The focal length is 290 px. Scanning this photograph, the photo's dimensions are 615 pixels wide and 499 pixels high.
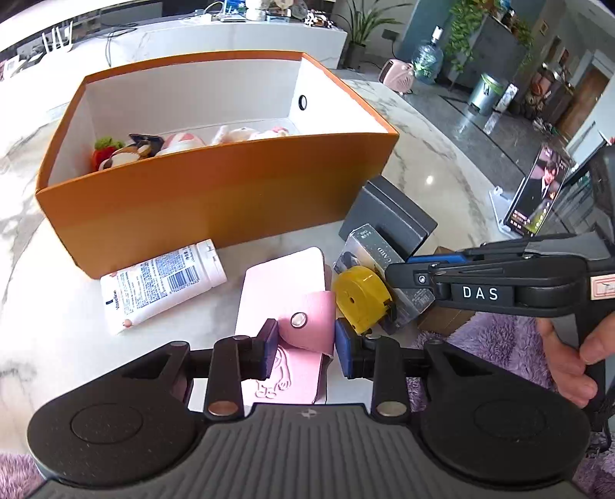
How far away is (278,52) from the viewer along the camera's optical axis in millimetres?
308

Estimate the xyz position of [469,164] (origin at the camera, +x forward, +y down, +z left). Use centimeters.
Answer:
(49.5, -18.8, -32.7)

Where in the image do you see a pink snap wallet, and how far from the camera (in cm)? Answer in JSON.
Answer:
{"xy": [286, 303], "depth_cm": 16.4}

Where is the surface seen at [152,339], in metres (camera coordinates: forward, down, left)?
(0.202, 0.067, 0.125)

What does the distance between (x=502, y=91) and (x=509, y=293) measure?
2.97m

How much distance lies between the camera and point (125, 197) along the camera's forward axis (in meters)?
0.16

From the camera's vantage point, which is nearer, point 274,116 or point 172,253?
point 172,253

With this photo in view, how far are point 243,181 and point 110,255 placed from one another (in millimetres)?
128

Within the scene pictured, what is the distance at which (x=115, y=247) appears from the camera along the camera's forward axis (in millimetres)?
195

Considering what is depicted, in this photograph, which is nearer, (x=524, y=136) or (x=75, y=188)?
(x=75, y=188)

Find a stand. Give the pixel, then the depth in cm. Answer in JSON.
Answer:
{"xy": [498, 206], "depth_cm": 41.8}

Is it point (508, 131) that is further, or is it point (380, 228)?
point (508, 131)

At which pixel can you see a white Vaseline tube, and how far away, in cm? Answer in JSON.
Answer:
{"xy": [161, 281], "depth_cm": 20.9}

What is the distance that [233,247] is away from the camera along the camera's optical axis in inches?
10.55

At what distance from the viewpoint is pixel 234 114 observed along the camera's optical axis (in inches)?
14.46

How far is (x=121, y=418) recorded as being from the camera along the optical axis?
4.8 cm

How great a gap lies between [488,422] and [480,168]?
1.75 metres

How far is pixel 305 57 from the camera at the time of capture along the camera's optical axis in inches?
12.58

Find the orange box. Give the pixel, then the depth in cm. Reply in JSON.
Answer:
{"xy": [215, 195], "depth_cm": 20.4}

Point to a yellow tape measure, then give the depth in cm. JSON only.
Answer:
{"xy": [359, 298], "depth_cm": 21.8}

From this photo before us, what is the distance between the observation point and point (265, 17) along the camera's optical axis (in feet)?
4.15

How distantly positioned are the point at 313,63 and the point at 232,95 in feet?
0.38
